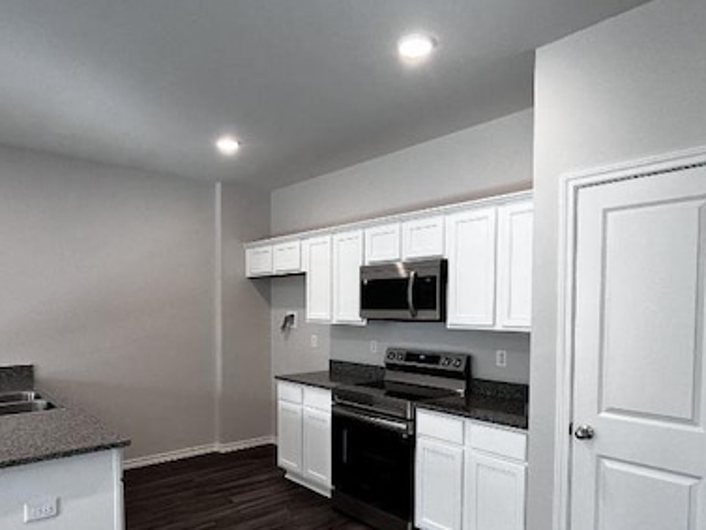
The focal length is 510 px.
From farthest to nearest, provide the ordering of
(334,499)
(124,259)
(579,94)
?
(124,259) > (334,499) > (579,94)

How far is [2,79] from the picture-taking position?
282 cm

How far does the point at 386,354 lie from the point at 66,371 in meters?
2.64

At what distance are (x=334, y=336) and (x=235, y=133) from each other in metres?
1.96

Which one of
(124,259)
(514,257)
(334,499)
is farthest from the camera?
(124,259)

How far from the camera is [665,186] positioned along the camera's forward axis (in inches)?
84.8

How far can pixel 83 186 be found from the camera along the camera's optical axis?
169 inches

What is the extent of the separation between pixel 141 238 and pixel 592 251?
12.3ft

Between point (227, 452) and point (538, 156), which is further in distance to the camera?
point (227, 452)

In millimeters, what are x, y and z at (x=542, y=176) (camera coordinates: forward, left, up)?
(2573, -897, 401)

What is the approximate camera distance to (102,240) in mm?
4360

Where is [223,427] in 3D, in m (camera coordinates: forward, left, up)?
(4.89, 1.30, -1.64)

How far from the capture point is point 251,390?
5154 mm

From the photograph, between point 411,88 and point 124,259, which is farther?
point 124,259

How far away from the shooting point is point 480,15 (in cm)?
235

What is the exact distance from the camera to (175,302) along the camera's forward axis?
4754 millimetres

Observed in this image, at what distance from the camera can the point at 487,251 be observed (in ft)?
10.2

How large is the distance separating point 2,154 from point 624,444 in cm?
453

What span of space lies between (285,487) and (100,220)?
2.76m

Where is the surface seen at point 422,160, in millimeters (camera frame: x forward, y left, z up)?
(4071, -515, 769)

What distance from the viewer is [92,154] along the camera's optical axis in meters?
4.18

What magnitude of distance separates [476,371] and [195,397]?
2.76 meters

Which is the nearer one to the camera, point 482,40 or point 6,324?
point 482,40
